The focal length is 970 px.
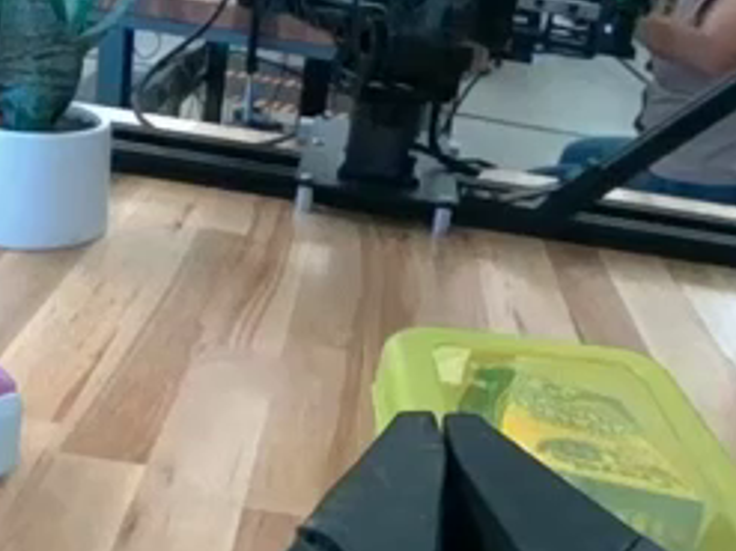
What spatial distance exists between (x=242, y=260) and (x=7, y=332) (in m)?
0.18

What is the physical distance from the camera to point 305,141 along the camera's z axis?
862 mm

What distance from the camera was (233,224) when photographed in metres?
0.72

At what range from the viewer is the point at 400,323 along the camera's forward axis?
59.8 cm

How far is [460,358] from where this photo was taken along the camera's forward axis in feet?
1.44

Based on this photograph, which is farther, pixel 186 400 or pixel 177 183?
pixel 177 183

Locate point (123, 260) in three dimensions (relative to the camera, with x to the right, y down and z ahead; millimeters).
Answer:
(-157, -9, 620)

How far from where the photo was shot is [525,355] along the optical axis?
0.45 m

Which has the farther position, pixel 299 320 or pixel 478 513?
pixel 299 320

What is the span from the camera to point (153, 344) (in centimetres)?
52.4

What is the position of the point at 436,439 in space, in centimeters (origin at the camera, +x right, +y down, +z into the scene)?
(0.7, 1.6, 9.6)

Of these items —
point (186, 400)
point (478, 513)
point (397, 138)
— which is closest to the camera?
point (478, 513)

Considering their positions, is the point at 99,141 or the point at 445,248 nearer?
the point at 99,141

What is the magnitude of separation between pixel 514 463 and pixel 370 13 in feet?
2.18

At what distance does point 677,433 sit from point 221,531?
192 mm

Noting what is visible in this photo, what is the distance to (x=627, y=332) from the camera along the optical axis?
2.114 ft

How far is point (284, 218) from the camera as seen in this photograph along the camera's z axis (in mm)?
742

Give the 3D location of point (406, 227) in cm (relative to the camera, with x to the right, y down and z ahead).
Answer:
(3.1, -3.8, 77.1)

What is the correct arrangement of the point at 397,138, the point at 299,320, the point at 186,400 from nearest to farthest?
the point at 186,400 < the point at 299,320 < the point at 397,138

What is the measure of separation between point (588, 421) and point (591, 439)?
13mm

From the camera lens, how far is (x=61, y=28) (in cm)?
56.6

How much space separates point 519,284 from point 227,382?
269 mm

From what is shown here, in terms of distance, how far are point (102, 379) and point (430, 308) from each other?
0.23 meters
